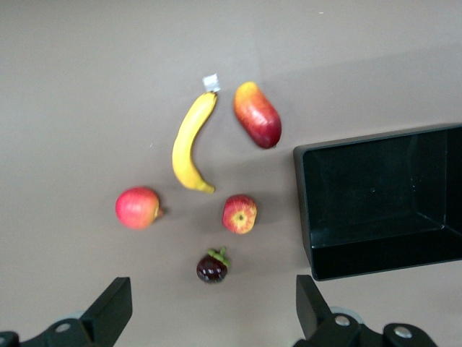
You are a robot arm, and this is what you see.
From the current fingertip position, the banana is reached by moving 70 mm left, 88 mm up and 347 mm forward.
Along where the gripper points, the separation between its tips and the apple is 338 mm.
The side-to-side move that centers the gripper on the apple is 22 mm right.
